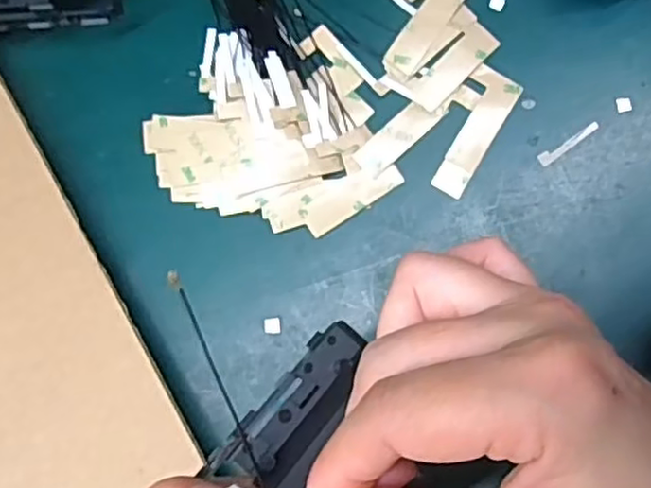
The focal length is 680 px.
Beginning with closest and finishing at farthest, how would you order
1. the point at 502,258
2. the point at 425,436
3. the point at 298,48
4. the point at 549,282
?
the point at 425,436
the point at 502,258
the point at 549,282
the point at 298,48

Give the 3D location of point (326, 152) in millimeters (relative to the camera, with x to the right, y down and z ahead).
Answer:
(2, -36, 273)

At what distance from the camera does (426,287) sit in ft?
0.59

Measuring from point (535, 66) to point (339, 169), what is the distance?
0.300 ft

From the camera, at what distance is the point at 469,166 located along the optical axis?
268 mm

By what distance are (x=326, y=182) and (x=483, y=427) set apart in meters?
0.15

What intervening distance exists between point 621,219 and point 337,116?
122 millimetres

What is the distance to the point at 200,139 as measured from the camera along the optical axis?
28.0 centimetres

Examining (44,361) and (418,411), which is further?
(44,361)

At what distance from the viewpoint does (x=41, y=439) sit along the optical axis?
0.28 meters

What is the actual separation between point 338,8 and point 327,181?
0.07 metres

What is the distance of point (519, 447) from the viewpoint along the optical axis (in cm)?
13.3

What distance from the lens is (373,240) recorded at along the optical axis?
273 millimetres

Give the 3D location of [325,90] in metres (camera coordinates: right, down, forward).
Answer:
(0.002, -0.062, 0.279)

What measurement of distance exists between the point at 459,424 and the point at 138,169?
0.20 metres

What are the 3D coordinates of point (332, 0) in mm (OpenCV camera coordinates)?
(5, -101, 285)

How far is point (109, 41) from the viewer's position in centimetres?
29.9

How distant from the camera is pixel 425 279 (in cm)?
17.9

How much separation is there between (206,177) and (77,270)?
0.06 metres

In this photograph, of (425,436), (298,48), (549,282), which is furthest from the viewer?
(298,48)

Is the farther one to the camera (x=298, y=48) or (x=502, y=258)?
(x=298, y=48)

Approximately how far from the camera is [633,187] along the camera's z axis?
10.04 inches
